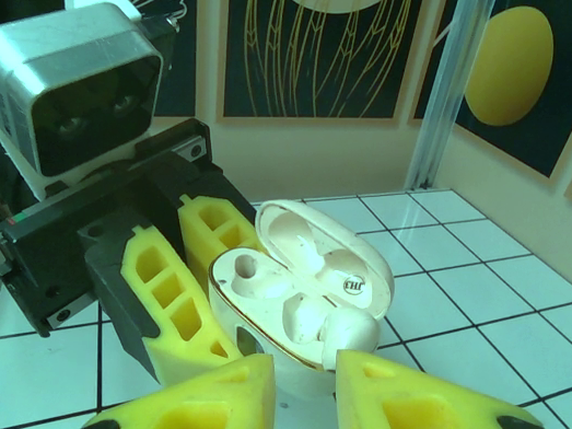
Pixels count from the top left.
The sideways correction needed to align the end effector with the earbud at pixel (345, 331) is 0.01 m right.
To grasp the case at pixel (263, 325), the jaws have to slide left.
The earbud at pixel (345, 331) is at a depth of 0.11 m.
